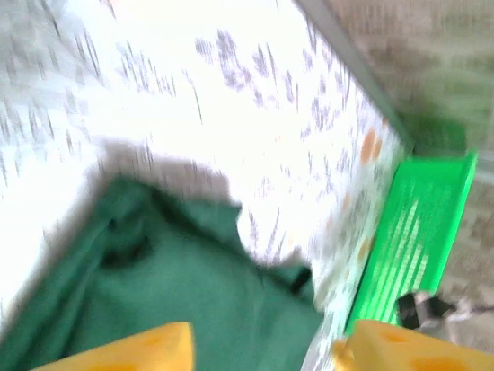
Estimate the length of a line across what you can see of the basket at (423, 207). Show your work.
Physical size ≈ 10.7 cm
Edge pixels: (376, 233), (447, 256)
Size in pixels = √((447 − 376)² + (256 − 233)²) = 75 px
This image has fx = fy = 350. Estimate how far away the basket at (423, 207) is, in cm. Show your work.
Depth = focal length × physical size / size in pixels = 350 × 10.7 / 75 = 49.9 cm
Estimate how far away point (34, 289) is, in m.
0.12
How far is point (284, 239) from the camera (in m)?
0.28
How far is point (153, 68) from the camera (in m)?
0.14
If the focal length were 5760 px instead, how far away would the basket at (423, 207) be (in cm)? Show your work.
Depth = focal length × physical size / size in pixels = 5760 × 10.7 / 75 = 821.8 cm
